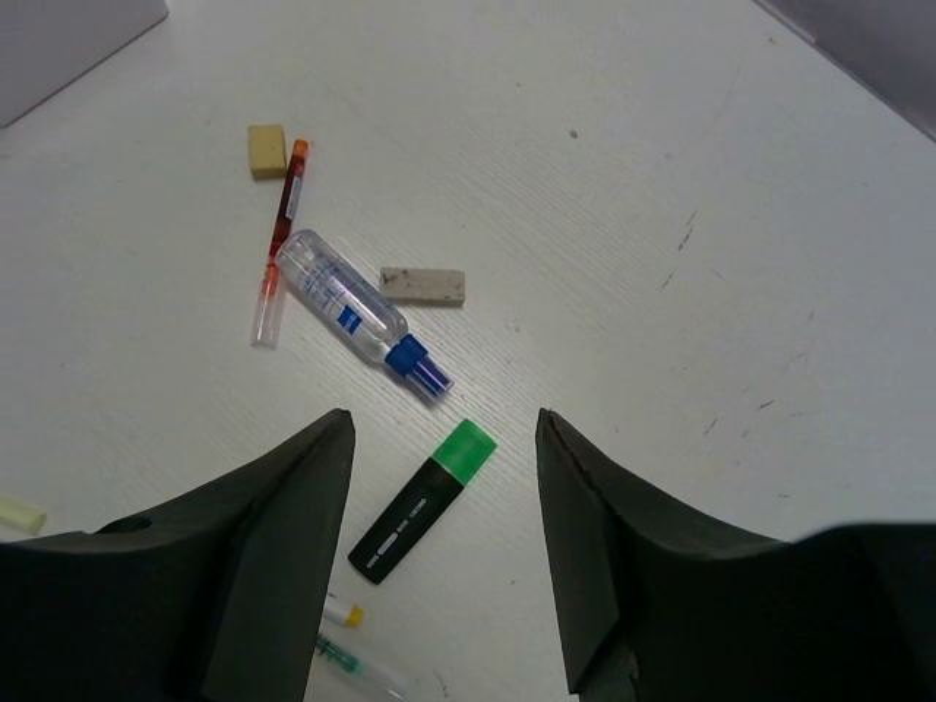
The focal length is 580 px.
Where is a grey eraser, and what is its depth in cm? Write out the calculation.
Position in the image: (427, 285)
Edge pixels: (380, 284), (464, 288)
Size in the image = sqrt((464 - 380)**2 + (288 - 284)**2) = 84 px
Actual size ~ 5.3 cm
Distance = focal length * actual size / size in the image = 580 * 5.3 / 84 = 36.6 cm
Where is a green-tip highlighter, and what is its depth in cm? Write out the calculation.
Position in the image: (443, 476)
Edge pixels: (361, 572), (483, 430)
Size in the image = sqrt((483 - 361)**2 + (572 - 430)**2) = 187 px
Actual size ~ 10.5 cm
Distance = focal length * actual size / size in the image = 580 * 10.5 / 187 = 32.6 cm
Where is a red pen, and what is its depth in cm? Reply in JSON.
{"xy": [271, 300], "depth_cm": 35.4}
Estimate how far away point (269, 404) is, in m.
0.342
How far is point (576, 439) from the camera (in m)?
0.122
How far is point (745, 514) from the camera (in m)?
0.365
